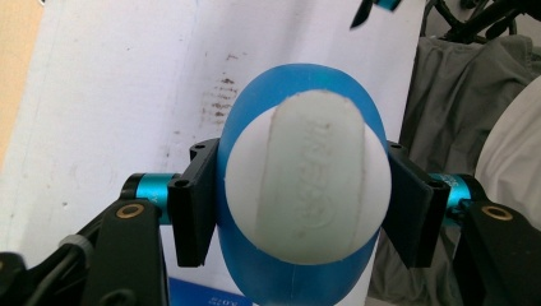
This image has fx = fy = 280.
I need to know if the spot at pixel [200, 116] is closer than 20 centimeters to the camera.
no
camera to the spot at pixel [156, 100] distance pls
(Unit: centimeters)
37.0 centimeters
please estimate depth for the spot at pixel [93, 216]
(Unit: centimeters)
36.2 centimeters
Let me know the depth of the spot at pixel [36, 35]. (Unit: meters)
0.372 meters
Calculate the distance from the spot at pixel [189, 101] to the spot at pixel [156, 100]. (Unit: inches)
1.8 inches
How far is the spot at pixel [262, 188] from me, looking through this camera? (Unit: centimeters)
5.9 centimeters
